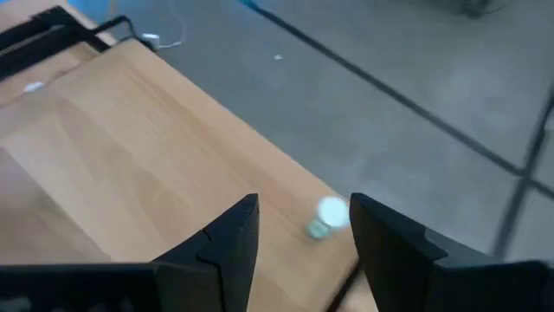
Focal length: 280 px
How much farther forward along the tool axis is the pale green bottle than the fingertips?
1: 1.9in 2: 4.2in 3: 0.9in

2: 4.2in

Aligning with the pale green bottle. Lateral correction? Vertical correction?
1: 1.0in to the left; 2.9in down 2: 1.0in to the right; 2.9in up 3: 1.0in to the right; 2.9in down 4: 1.0in to the left; 2.9in up

3: 1.0in to the right; 2.9in down

